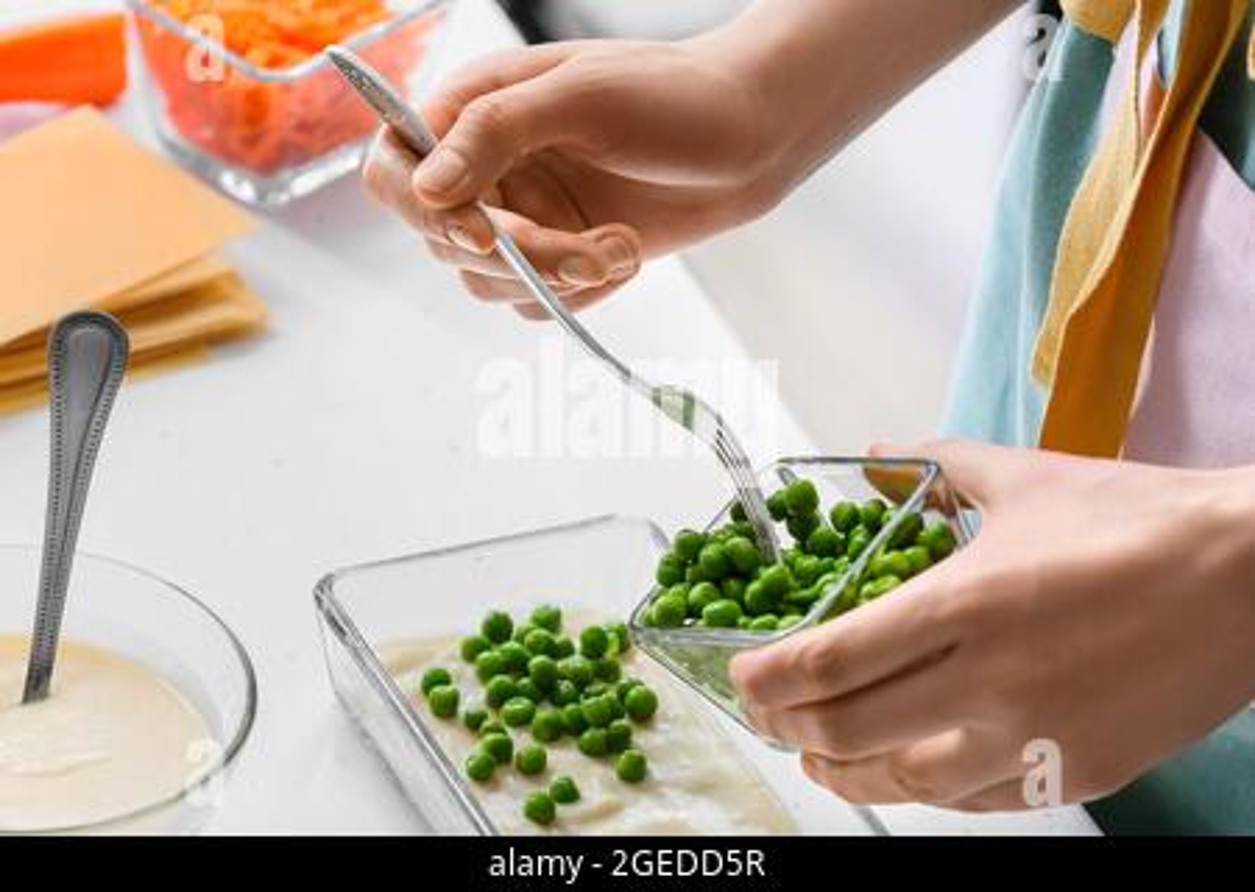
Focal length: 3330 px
direct distance the glass baking dish at (517,589)–the spoon handle at (71,464) (millimetres) ... 154
the fork at (573,327) range from camera (millimetres) ... 992
range to the glass baking dish at (517,589) (millimetres) ... 1036
distance from camera to the spoon handle at (71,464) (millimetres) ... 956
greater camera distance (the glass bowl of peas at (812,570), the spot at (221,517)) ... spot at (221,517)
depth at the spot at (271,575) (millimetres) ... 1072
